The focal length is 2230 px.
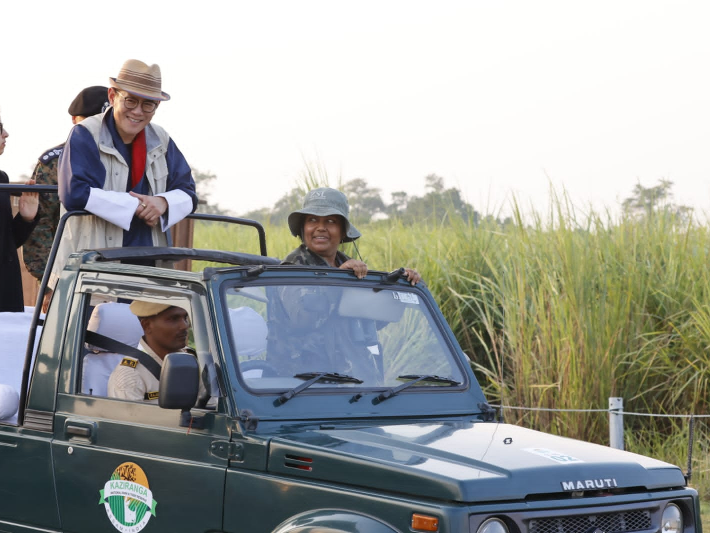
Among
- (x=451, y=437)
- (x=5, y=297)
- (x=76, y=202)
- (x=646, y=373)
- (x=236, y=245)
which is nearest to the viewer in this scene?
(x=451, y=437)

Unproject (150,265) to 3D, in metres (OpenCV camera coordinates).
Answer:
(-1.00, 0.00, 10.98)

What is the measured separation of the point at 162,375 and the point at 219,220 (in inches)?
174

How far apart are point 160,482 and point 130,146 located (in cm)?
378

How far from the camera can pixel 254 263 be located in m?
11.1

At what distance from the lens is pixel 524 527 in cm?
732

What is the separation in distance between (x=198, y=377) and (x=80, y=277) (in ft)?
5.53

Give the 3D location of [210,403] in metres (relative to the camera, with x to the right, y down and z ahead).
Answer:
(-0.55, 0.52, 8.47)

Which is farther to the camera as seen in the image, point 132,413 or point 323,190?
point 323,190

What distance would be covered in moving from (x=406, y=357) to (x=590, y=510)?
2401 mm

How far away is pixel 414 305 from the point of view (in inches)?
410

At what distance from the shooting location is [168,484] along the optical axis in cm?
848

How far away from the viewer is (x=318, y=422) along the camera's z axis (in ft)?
28.2

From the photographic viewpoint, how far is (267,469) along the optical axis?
8.01 meters

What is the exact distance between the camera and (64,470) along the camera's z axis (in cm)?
926

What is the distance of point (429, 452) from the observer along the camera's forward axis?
7.77 metres

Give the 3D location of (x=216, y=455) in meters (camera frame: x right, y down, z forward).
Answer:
(-0.51, 0.70, 8.29)

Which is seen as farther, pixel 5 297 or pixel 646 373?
pixel 646 373

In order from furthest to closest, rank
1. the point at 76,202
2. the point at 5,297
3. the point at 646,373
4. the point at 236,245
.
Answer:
the point at 236,245 → the point at 646,373 → the point at 5,297 → the point at 76,202

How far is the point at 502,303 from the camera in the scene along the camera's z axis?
20205 mm

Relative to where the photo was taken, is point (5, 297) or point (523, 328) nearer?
point (5, 297)

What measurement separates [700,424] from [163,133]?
788 cm

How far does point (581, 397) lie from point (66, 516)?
983 cm
